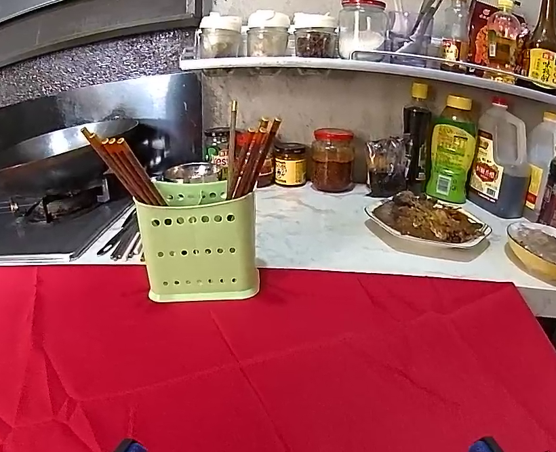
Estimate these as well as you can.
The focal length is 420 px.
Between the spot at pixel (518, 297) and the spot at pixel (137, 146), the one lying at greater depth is the spot at pixel (137, 146).
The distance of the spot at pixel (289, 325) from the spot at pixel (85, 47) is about 87.0 centimetres.
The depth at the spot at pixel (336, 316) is 48.1 centimetres.
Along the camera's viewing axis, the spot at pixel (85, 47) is 89.7 centimetres out.
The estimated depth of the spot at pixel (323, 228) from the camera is 73.1 centimetres.
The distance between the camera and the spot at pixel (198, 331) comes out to 45.8 centimetres.
